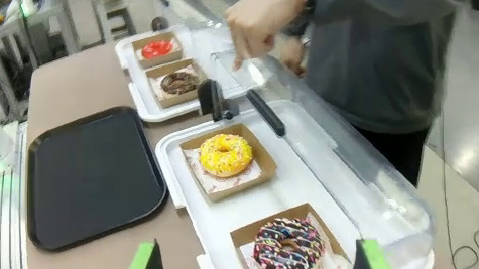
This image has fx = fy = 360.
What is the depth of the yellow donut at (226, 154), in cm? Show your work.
Physical size ≈ 8.7 cm
Edges: (203, 166), (248, 144)
Apparent size = √((248 − 203)² + (166 − 144)²) = 50 px
Distance = focal length × physical size ÷ apparent size = 360 × 8.7 ÷ 50 = 62.6 cm
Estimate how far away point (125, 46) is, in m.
1.038
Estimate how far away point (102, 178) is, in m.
0.641
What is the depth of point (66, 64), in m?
1.021
